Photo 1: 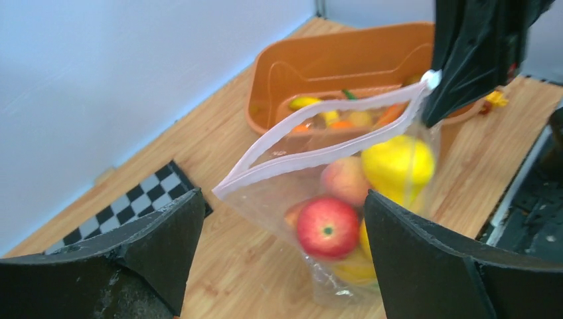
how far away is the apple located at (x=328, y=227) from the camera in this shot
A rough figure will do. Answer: 31cm
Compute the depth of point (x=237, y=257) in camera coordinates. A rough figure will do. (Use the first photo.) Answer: 52cm
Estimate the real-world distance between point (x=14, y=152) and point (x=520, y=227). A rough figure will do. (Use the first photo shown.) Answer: 94cm
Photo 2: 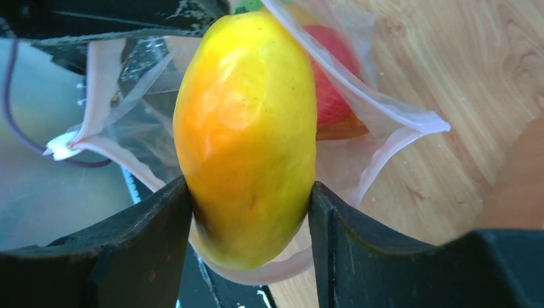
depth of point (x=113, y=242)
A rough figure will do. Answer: 7cm
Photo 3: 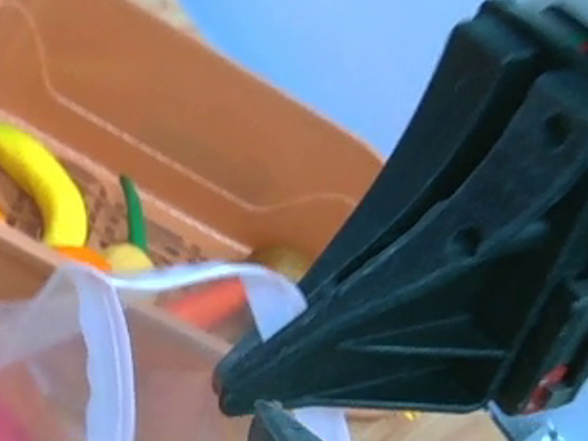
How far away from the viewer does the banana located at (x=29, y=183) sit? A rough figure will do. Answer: 62cm
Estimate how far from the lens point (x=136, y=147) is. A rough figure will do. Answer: 70cm
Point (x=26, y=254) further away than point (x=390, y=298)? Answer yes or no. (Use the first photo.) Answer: yes
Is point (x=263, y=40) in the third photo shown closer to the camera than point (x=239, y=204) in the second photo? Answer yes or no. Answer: no
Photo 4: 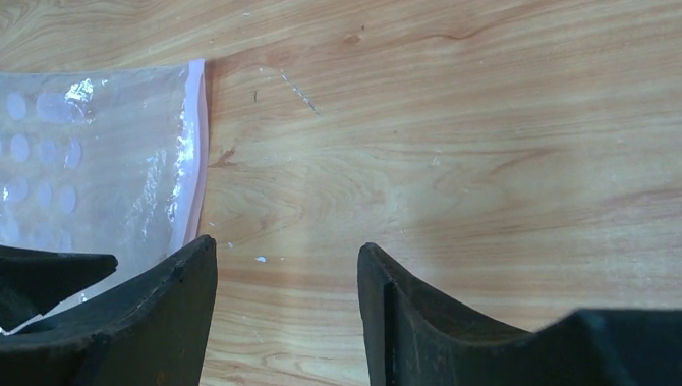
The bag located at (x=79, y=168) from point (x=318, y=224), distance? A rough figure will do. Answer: 24cm
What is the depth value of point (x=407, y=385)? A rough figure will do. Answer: 7cm
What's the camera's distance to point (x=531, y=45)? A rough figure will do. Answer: 21cm
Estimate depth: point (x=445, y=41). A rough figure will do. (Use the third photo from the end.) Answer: 35cm
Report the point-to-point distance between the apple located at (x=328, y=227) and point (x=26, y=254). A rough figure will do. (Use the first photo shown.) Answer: 69cm
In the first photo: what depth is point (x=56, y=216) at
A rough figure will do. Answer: 66cm
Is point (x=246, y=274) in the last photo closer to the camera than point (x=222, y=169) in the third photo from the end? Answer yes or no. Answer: no
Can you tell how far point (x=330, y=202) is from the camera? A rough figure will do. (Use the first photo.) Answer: 32cm
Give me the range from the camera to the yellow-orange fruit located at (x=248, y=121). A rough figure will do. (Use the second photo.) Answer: 10cm
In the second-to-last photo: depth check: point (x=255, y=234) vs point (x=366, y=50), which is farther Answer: point (x=366, y=50)
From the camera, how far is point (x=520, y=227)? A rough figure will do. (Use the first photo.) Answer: 46cm
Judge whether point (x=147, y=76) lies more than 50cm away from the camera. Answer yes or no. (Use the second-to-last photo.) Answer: yes
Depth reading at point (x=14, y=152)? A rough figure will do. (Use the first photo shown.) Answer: 57cm
